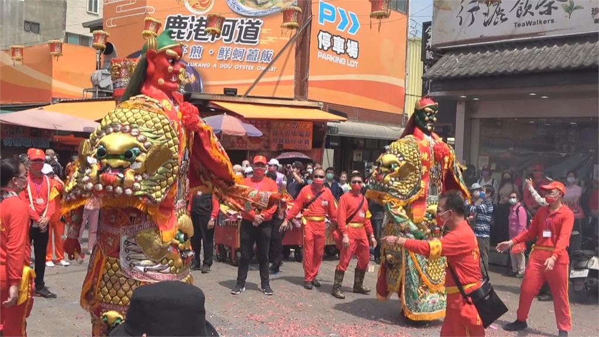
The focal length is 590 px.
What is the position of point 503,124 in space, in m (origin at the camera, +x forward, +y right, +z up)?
(10.79, 3.76, 0.80)

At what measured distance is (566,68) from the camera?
876 cm

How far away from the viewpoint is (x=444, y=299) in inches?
261

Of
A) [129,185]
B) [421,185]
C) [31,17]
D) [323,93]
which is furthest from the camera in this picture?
[31,17]

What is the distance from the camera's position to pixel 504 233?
10.4 m

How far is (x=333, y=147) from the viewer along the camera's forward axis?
18375 mm

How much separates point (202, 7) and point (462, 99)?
940 cm

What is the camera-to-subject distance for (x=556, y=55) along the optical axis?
9234 mm

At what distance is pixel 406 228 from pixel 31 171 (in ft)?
15.4

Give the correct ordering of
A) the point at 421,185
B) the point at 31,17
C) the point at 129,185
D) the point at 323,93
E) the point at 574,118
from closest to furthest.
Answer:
the point at 129,185 → the point at 421,185 → the point at 574,118 → the point at 323,93 → the point at 31,17

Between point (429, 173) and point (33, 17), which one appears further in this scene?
point (33, 17)

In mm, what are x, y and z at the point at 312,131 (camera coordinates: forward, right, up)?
(15609, 334, 972)

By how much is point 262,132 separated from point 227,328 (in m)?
9.49

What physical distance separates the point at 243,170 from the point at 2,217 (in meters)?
6.14

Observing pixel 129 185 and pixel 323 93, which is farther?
pixel 323 93

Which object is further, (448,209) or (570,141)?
(570,141)

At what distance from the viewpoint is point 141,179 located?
11.7 feet

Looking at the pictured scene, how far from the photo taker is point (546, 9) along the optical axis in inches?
380

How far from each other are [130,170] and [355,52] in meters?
15.9

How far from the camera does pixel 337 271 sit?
795cm

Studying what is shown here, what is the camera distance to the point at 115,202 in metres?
3.64

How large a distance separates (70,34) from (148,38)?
2758 cm

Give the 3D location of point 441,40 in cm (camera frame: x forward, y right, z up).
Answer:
(1099, 267, 239)
